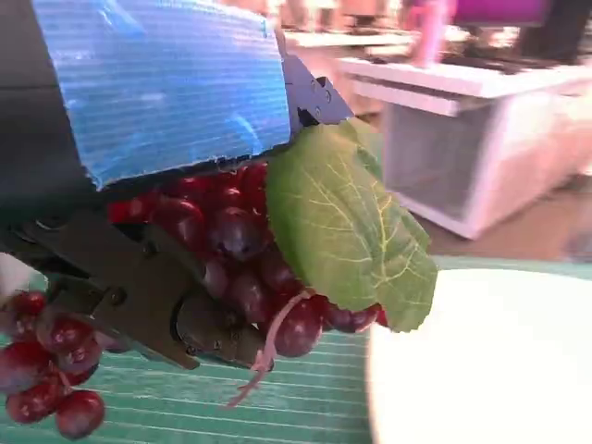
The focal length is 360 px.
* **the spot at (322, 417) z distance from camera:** 23.3 centimeters.
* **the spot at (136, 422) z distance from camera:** 22.7 centimeters.
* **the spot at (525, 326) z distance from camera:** 28.3 centimeters.
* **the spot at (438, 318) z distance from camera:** 27.2 centimeters.
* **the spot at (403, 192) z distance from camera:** 178.3 centimeters.
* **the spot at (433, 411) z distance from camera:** 23.2 centimeters.
